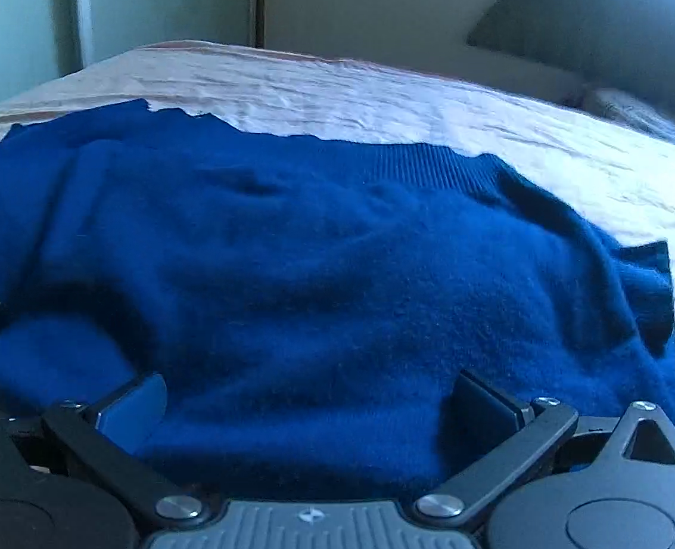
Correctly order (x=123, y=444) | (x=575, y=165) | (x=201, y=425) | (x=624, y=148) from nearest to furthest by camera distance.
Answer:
(x=123, y=444) < (x=201, y=425) < (x=575, y=165) < (x=624, y=148)

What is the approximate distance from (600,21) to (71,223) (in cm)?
143.7

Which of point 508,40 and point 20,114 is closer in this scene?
point 20,114

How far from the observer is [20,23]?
593mm

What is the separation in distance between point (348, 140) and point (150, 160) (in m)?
0.136

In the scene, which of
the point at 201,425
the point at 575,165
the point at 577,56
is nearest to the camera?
the point at 201,425

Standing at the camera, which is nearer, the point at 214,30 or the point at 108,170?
the point at 108,170

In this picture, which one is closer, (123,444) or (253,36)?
(123,444)

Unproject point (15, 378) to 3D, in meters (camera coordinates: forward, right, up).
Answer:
(0.114, -0.104, -0.034)

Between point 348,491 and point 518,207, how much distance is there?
0.193 meters

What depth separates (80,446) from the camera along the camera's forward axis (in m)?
0.068

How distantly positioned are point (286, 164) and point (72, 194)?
0.120 meters

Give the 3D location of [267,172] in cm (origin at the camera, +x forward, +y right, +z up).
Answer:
(22.9, -3.7, 5.4)

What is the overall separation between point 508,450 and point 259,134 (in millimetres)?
260

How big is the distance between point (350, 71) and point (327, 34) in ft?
3.404

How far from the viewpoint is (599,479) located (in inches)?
2.29

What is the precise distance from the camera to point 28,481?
52 mm

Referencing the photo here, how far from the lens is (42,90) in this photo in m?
0.409

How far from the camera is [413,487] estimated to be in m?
0.103

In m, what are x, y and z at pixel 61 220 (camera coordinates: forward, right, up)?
(0.180, -0.130, 0.026)

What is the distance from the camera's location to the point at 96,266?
0.158m

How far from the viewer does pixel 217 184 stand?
0.219 m

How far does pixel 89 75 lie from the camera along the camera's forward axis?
463 mm
